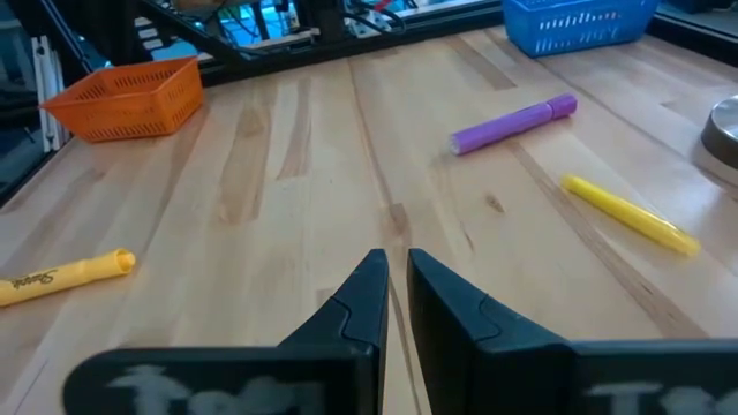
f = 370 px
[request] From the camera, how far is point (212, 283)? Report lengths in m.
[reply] About 0.25 m.
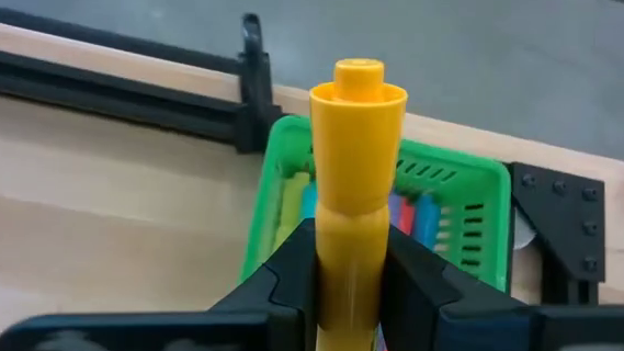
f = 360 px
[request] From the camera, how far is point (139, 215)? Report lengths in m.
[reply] About 0.20 m.
